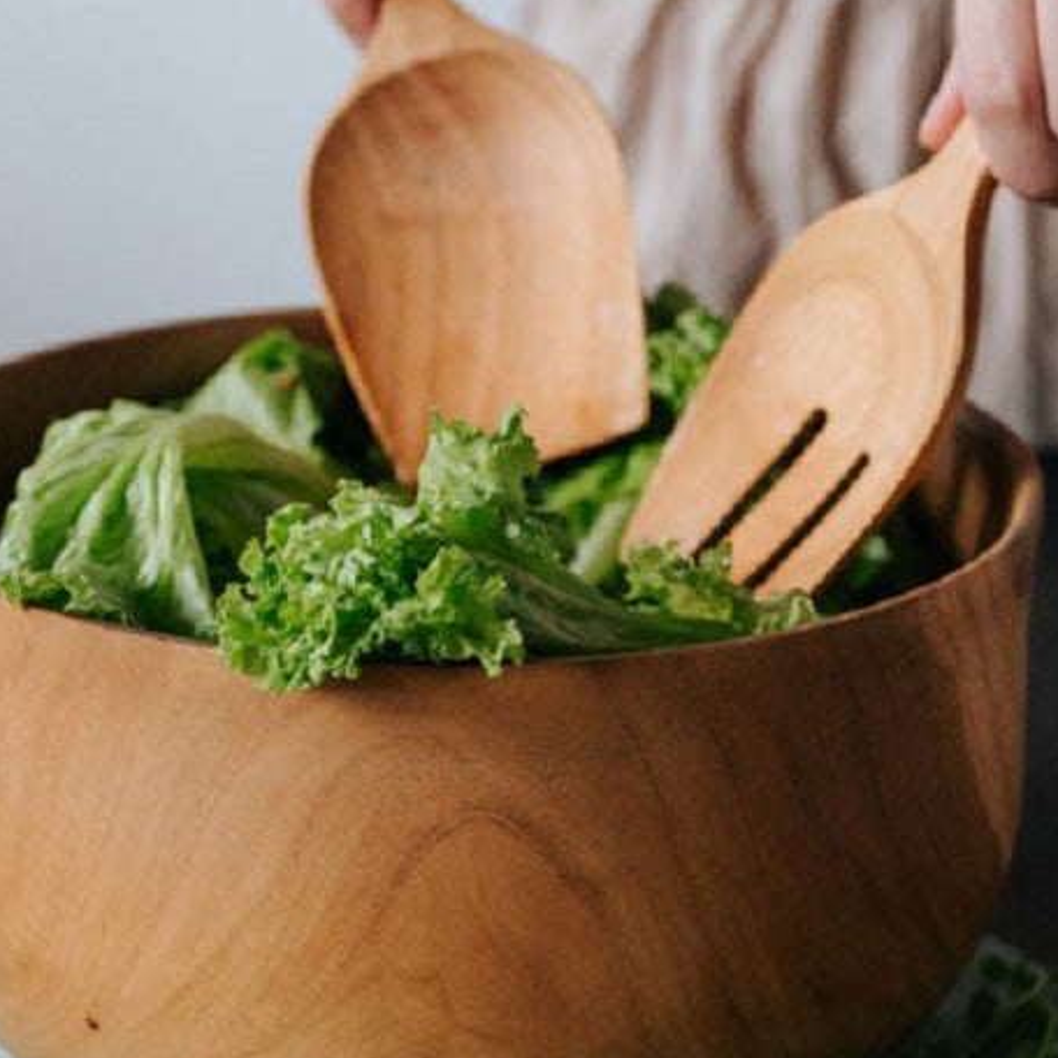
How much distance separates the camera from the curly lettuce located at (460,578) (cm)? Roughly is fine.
77cm
